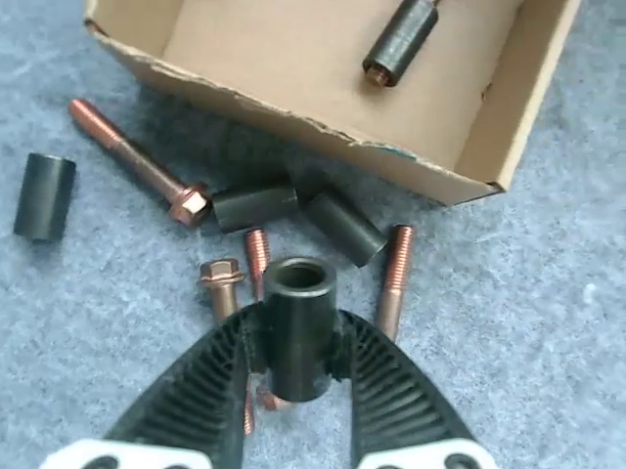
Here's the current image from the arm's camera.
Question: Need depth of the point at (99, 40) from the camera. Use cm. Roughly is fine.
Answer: ~15 cm

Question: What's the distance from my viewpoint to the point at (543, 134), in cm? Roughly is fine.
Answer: ~20 cm

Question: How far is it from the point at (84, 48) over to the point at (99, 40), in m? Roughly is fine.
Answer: ~0.06 m

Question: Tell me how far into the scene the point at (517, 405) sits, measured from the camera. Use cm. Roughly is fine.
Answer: ~20 cm

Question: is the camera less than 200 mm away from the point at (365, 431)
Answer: yes

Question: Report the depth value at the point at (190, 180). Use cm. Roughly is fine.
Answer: ~19 cm

